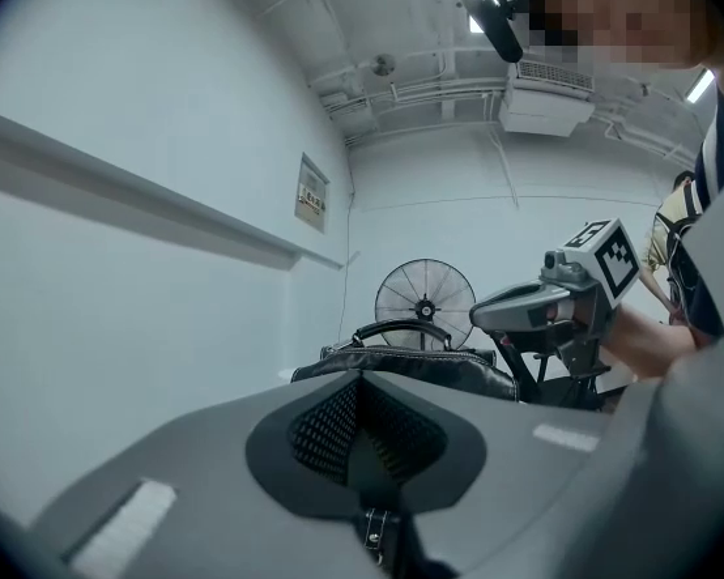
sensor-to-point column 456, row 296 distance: 1.4 meters
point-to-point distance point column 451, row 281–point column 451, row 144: 1.7 meters
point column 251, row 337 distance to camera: 1.1 meters
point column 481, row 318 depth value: 0.2 meters
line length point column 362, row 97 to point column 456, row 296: 2.1 meters
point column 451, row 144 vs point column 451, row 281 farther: Point column 451, row 144
